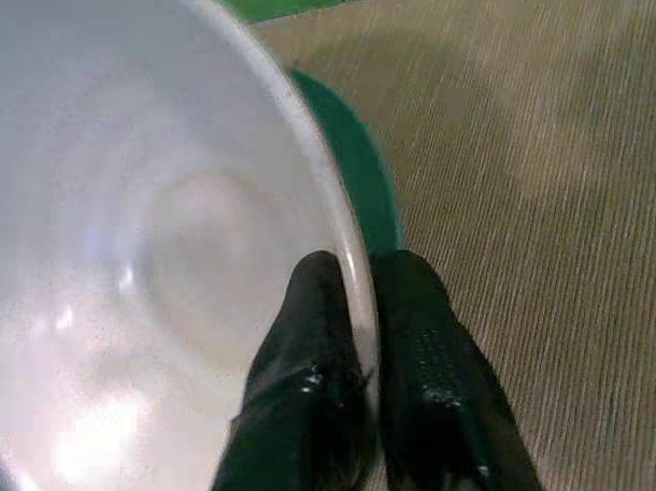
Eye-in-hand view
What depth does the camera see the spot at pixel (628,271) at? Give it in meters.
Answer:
Around 0.130 meters.
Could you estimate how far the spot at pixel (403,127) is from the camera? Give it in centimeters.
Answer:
Around 18.2 centimeters.
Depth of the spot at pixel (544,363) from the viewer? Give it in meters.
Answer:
Around 0.129 meters.
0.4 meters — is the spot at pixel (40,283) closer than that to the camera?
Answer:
Yep.
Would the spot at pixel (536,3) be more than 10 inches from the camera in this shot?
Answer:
Nope.
